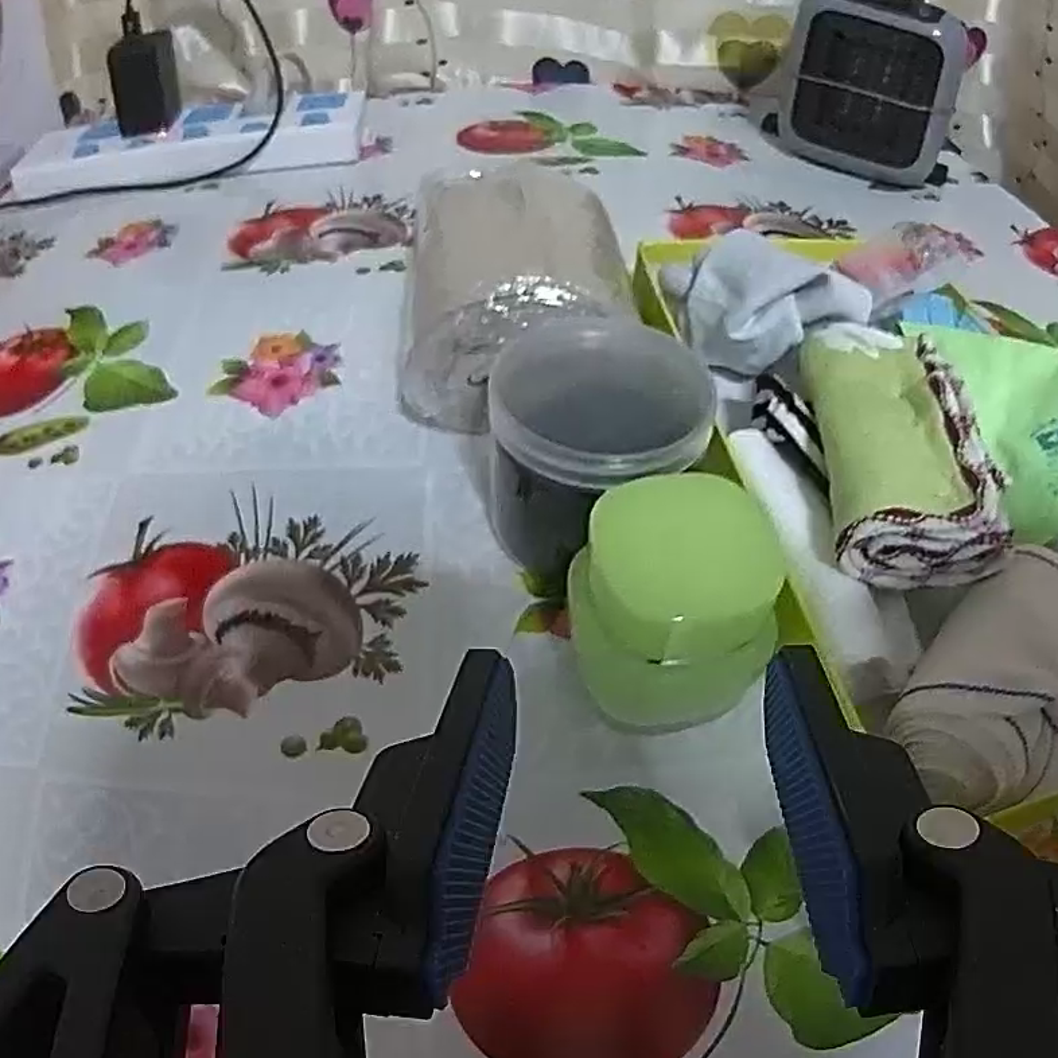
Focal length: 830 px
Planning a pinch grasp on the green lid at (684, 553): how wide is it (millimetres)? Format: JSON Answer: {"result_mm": 49}
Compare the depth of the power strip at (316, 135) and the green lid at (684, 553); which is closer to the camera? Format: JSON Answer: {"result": "green lid"}
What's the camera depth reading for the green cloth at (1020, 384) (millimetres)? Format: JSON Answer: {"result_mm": 302}
